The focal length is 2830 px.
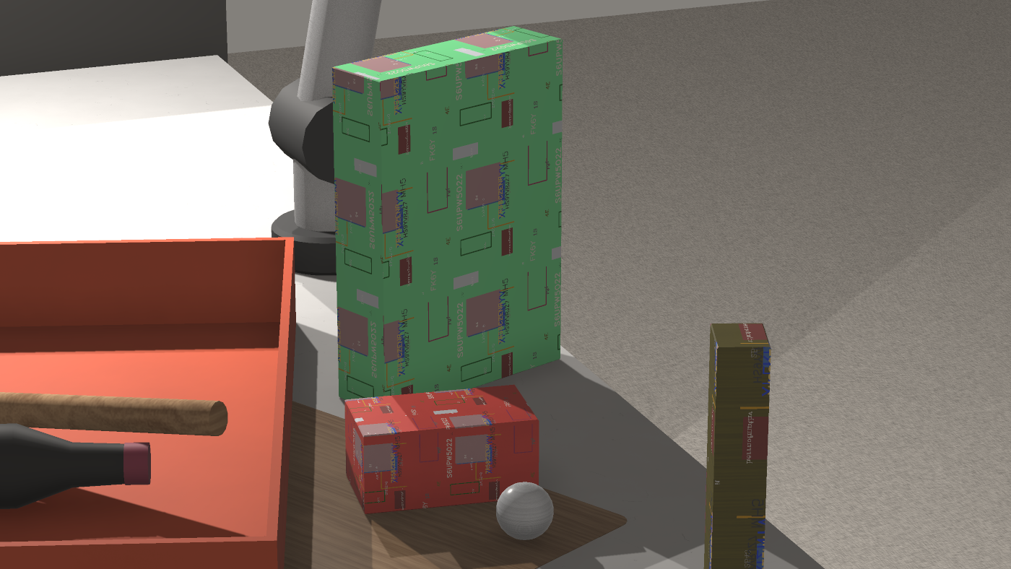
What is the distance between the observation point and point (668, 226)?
5498 mm

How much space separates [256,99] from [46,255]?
2.344 ft

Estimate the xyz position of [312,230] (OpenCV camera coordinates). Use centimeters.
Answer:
(-16.9, -4.7, 248.5)

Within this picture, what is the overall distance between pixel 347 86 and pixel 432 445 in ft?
0.964

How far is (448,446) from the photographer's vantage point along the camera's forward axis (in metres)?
1.994

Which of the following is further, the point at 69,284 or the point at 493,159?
the point at 69,284

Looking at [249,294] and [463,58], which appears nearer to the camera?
[463,58]

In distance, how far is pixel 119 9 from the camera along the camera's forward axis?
10.257ft

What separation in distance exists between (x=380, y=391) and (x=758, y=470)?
18.19 inches

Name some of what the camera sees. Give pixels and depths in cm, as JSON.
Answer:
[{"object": "ball", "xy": [524, 510], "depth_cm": 193.4}]

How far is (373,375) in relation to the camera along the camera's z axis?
2.167 m

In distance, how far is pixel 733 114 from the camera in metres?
6.238

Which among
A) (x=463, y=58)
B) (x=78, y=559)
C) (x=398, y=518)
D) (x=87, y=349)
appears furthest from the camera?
(x=87, y=349)

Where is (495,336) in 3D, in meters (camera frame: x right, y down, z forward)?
(-0.008, 0.041, 2.228)

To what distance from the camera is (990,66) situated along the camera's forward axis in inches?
260.79

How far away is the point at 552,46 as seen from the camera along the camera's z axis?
7.190 ft

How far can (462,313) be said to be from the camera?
219.7 centimetres

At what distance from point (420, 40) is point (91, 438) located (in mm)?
4775
